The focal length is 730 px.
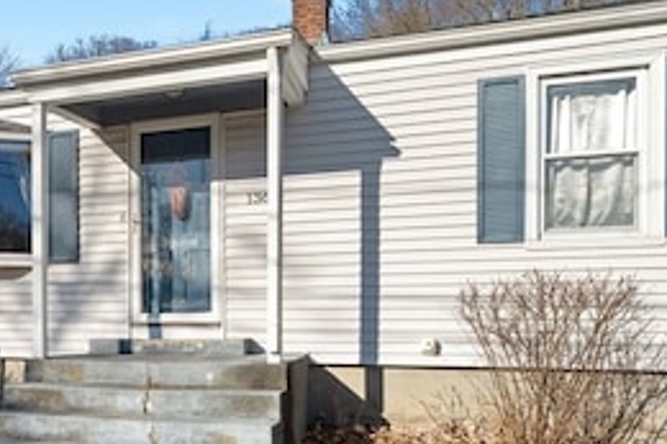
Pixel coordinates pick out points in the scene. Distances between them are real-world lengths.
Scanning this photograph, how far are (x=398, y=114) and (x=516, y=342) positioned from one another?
2162mm

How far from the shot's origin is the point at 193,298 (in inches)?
264

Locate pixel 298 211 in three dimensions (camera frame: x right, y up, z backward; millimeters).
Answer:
(-342, 79, -6626)

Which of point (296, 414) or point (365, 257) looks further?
point (365, 257)

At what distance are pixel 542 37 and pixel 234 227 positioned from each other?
2.87 meters

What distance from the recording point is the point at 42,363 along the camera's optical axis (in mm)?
5234

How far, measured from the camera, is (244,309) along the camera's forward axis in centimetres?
658

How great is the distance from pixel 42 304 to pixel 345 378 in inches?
107

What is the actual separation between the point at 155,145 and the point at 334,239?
195cm

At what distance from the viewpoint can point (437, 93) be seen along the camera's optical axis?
654cm

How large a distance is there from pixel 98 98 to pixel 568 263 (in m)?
4.02

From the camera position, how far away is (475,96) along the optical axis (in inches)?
255

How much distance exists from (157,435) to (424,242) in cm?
292

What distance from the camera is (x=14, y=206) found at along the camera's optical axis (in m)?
7.00

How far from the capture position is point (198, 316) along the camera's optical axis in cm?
666

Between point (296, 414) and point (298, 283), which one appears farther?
point (298, 283)

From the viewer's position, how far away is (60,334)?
682cm

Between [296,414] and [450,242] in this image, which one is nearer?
[296,414]

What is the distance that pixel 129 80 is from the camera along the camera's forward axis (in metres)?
5.88

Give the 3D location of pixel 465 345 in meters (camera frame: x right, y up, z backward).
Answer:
(1.03, -1.03, -6.29)

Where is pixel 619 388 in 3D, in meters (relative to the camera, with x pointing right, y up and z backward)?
(2.09, -1.30, -6.04)
